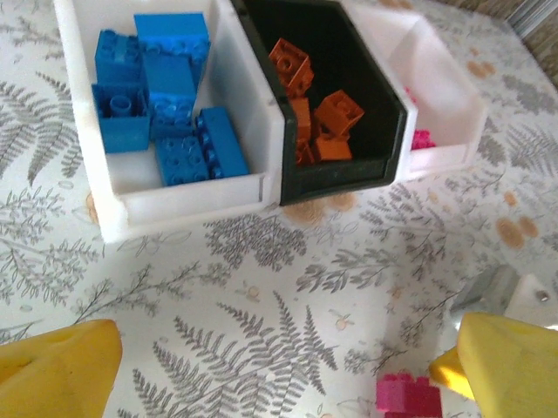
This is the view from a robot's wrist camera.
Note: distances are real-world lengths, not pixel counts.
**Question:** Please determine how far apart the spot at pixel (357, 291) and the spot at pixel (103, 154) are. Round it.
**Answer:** 8 inches.

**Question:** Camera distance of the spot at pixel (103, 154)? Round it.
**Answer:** 7 inches.

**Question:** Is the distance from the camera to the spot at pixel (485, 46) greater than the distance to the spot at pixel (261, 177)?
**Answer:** Yes.

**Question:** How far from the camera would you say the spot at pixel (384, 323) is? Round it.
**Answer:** 11 inches.

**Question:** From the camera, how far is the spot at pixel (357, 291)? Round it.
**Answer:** 11 inches.

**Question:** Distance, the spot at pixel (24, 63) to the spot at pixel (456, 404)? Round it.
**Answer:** 17 inches.

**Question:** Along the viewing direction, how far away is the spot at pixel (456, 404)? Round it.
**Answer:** 10 inches.

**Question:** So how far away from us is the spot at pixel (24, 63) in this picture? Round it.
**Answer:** 10 inches.

